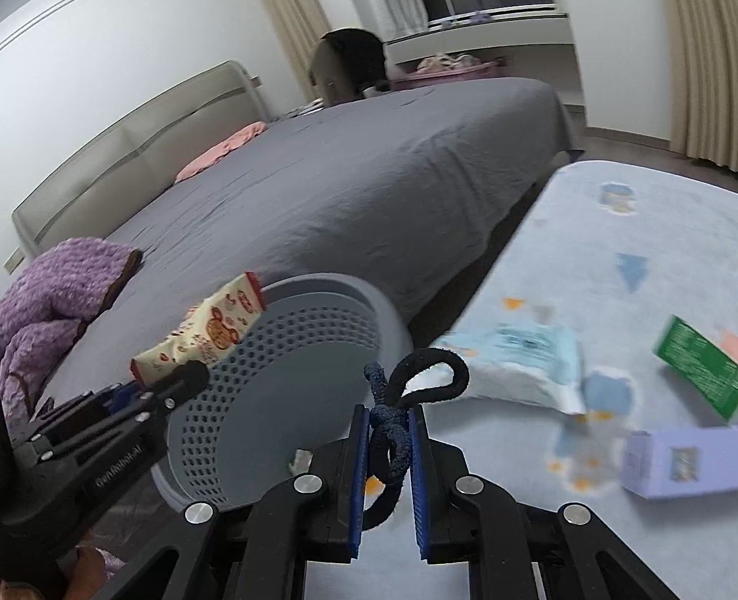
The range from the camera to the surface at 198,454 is 12 in.
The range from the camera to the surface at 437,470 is 3 in.
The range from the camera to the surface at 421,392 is 5 in.
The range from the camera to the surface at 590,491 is 6 in.
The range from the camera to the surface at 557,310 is 10 in.
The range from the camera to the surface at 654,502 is 5 in.
